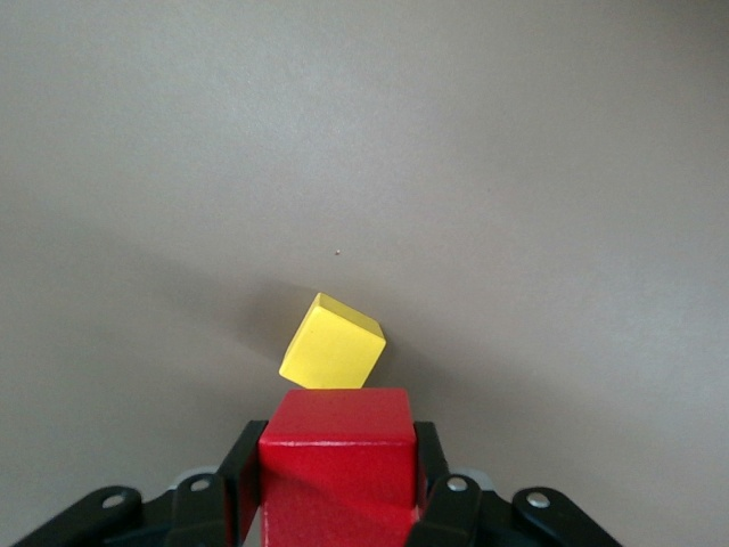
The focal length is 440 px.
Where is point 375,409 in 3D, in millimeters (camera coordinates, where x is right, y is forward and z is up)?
(3, 160, -48)

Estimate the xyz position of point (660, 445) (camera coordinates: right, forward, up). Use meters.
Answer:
(0.237, 0.355, -0.135)

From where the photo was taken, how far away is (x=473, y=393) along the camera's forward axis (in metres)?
0.34

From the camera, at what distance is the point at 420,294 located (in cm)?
31.9

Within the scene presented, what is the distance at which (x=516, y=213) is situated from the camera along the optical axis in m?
0.32

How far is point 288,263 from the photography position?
0.31 m

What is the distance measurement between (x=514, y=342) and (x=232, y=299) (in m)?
0.21

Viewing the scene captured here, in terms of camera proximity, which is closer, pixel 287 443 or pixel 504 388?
pixel 287 443

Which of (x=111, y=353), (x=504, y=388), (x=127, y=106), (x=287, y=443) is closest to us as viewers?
(x=287, y=443)

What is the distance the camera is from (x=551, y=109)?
306 millimetres

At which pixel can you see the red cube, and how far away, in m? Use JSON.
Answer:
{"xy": [336, 462], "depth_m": 0.135}

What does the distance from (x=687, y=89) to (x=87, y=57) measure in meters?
0.41

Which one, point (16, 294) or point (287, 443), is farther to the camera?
point (16, 294)

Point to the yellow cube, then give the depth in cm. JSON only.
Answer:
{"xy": [332, 343], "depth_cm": 27.0}

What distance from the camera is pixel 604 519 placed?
0.36 m

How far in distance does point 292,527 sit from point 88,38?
0.31m

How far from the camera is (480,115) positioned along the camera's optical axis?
303 mm

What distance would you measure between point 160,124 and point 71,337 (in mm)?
159

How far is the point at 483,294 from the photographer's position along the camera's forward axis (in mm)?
323
